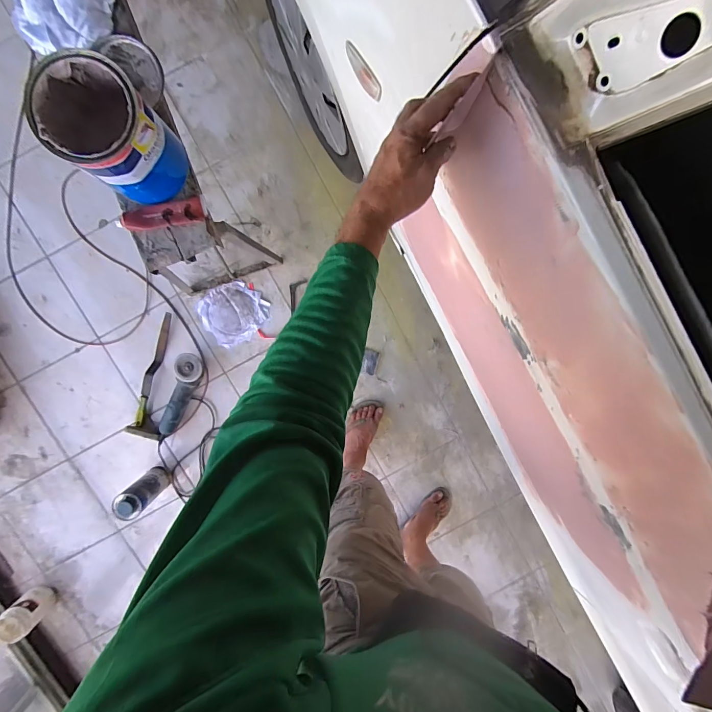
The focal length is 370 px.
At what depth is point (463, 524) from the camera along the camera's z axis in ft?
4.558

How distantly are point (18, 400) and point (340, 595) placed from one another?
141.7 cm

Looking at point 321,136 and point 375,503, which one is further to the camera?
point 321,136

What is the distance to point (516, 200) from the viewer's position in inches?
15.81

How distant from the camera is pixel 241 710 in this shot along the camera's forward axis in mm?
131

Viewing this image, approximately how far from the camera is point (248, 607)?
17.0cm

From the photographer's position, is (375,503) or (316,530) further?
(375,503)

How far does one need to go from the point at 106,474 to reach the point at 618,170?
5.584ft

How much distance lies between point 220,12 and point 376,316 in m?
1.114

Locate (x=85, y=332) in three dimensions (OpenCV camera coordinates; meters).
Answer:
(-0.939, -0.082, 1.277)

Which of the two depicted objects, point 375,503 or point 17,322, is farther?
point 17,322

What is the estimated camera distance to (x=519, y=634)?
4.617 ft

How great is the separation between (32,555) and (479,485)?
67.45 inches

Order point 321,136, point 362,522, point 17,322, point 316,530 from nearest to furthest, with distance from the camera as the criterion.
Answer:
1. point 316,530
2. point 362,522
3. point 321,136
4. point 17,322

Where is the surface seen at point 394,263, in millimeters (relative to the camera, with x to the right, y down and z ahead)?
(127, -309, 1227)

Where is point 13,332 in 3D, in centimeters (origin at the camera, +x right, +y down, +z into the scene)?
(-119.0, -8.2, 127.9)

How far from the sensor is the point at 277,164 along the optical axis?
1251 mm

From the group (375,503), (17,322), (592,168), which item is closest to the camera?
(592,168)

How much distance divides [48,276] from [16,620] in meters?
1.243

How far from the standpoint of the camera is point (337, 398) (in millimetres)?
342

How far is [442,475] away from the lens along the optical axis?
1.362m

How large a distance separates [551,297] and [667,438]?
0.183 meters

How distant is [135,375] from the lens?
4.315ft
